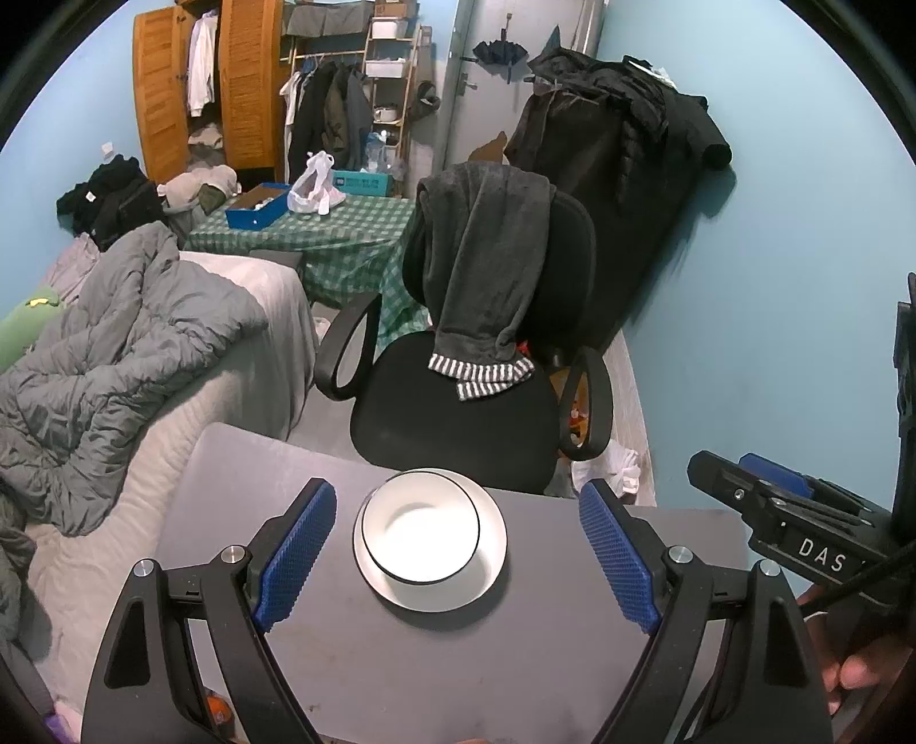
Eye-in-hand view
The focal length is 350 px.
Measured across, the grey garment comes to 25.4 cm.
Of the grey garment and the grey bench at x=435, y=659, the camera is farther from the grey garment.
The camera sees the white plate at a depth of 35.6 cm.
